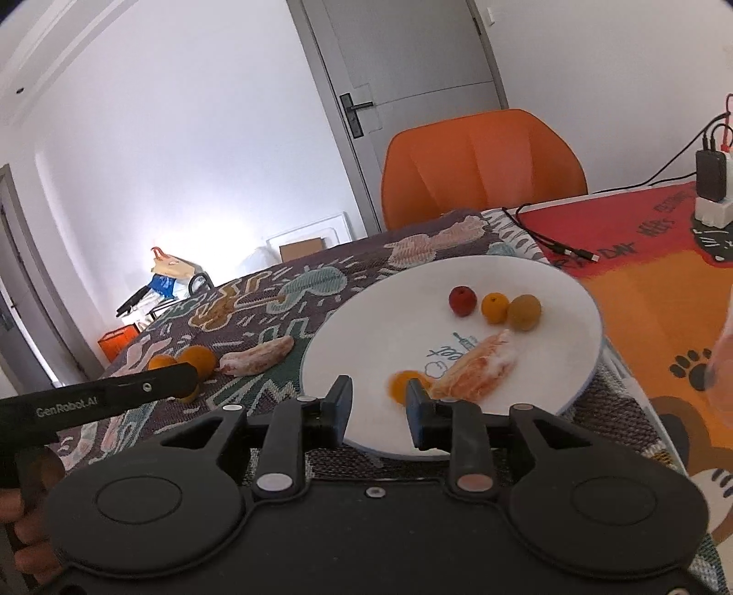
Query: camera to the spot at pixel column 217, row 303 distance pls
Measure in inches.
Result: 20.1 in, roughly.
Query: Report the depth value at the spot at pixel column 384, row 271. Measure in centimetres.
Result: The camera is 40.9 cm from the spot at pixel column 384, row 271.
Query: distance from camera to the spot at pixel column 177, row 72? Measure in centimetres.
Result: Looks like 131.6 cm.
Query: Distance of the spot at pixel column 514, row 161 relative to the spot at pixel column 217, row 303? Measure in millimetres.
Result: Roughly 685 mm in a straight line.
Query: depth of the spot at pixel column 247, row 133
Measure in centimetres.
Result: Looks like 151.8 cm.
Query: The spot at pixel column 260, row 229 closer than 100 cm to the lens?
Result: No.
